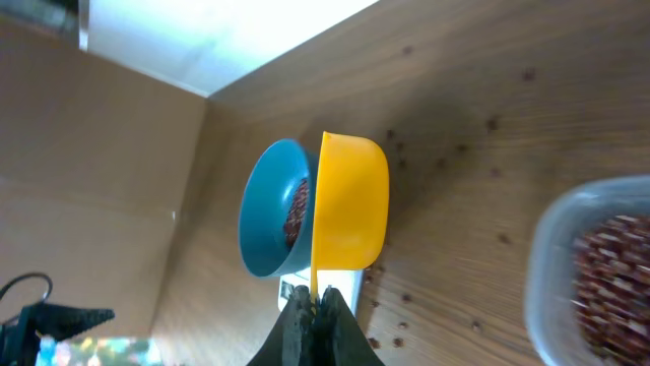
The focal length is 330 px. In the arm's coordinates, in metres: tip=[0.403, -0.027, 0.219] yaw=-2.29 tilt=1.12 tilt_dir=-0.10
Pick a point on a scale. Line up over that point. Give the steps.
Scale: at (346, 280)
Going straight down, the gripper lands at: (530, 312)
Gap right in the image ≈ -0.209 m
Gap up in the image ≈ 0.038 m
Image right, in the arm's axes = (cos(yaw), sin(yaw)) = (cos(-2.29), sin(-2.29)) = (-0.659, -0.752)
Image up, in the arm's axes = (-sin(yaw), cos(yaw)) = (0.752, -0.659)
Move = gap right × image right + gap up × image up = -0.209 × (-0.659, -0.752) + 0.038 × (0.752, -0.659) = (0.166, 0.132) m
New position = tip + move = (0.403, -0.027) + (0.166, 0.132) = (0.569, 0.105) m
Distance to move = √(0.166² + 0.132²) = 0.212 m
Lined up before the move (within 0.02 m)? 0.212 ≥ 0.02, so no
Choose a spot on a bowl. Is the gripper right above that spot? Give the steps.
Bowl: at (287, 166)
Going straight down, the gripper lands at: (530, 312)
Gap right in the image ≈ -0.268 m
Gap up in the image ≈ 0.189 m
Image right, in the arm's axes = (cos(yaw), sin(yaw)) = (cos(-2.29), sin(-2.29)) = (-0.659, -0.752)
Image up, in the arm's axes = (-sin(yaw), cos(yaw)) = (0.752, -0.659)
Move = gap right × image right + gap up × image up = -0.268 × (-0.659, -0.752) + 0.189 × (0.752, -0.659) = (0.319, 0.077) m
New position = tip + move = (0.403, -0.027) + (0.319, 0.077) = (0.722, 0.050) m
Distance to move = √(0.319² + 0.077²) = 0.328 m
Lined up (within 0.02 m)? 0.328 ≥ 0.02, so no
